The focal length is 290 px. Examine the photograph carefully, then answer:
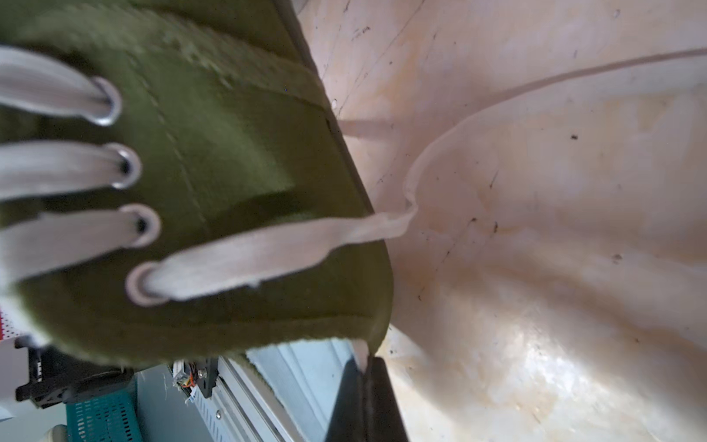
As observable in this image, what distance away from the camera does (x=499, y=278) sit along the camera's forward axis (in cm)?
13.5

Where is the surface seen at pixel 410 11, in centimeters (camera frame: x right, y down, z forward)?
(3.2, -11.0, 16.3)

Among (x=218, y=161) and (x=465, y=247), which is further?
(x=465, y=247)

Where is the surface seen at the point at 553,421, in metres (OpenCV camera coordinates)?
(0.085, 0.080, 0.123)

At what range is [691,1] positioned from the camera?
91 mm

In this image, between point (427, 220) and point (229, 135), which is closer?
point (229, 135)

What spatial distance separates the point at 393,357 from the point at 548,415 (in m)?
0.081

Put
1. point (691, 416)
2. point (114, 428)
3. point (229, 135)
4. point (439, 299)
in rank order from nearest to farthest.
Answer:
point (229, 135) → point (691, 416) → point (439, 299) → point (114, 428)

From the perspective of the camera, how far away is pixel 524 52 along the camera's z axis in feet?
0.408

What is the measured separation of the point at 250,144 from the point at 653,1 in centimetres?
14.1

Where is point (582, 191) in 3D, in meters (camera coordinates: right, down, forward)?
(0.090, -0.011, 0.112)

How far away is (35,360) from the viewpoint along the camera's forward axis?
0.298 meters

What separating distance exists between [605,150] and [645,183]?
16 mm

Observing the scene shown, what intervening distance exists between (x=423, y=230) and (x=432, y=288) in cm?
3.0

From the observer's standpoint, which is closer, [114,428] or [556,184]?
[556,184]

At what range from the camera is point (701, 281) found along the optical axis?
9.2 centimetres

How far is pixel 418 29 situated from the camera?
0.159 m

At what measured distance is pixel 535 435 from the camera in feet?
0.419

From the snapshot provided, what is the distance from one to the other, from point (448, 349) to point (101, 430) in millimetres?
801

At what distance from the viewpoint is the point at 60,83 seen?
5.0 centimetres

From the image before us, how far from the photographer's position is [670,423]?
98 mm

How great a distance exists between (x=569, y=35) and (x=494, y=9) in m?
0.036

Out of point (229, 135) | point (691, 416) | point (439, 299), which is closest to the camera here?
point (229, 135)
